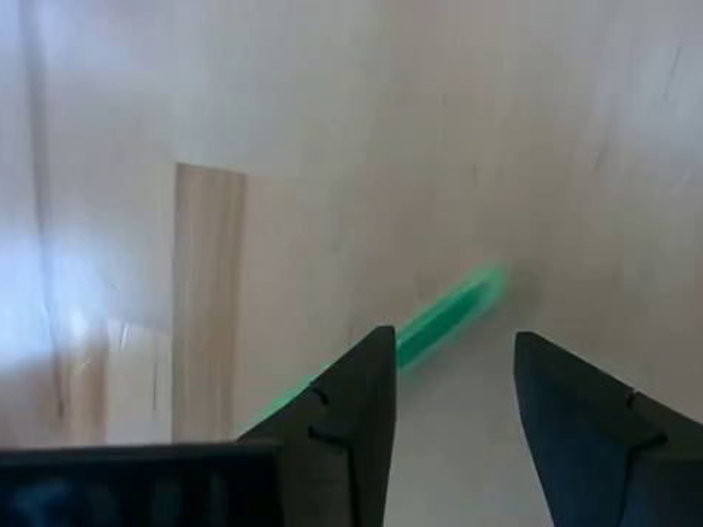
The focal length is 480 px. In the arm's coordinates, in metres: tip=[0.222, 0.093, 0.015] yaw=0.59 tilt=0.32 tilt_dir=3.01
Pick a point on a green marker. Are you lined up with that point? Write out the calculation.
Green marker: pixel (443, 316)
Spot straight below the gripper: (464, 344)
Offset right in the image ≈ -0.004 m
Offset up in the image ≈ 0.008 m
Image right, in the arm's axes = (cos(yaw), sin(yaw)) = (cos(0.59), sin(0.59)) = (0.831, 0.556)
Image up, in the arm's axes = (-sin(yaw), cos(yaw)) = (-0.556, 0.831)
Move = offset right * image right + offset up * image up = -0.004 * (0.831, 0.556) + 0.008 * (-0.556, 0.831) = (-0.008, 0.004) m
Goal = tip + move = (0.222, 0.093) + (-0.008, 0.004) = (0.214, 0.097) m
Length of the move = sqrt((-0.008)^2 + 0.004^2) = 0.009 m
Lined up (within 0.02 m)? 0.009 < 0.02, so yes
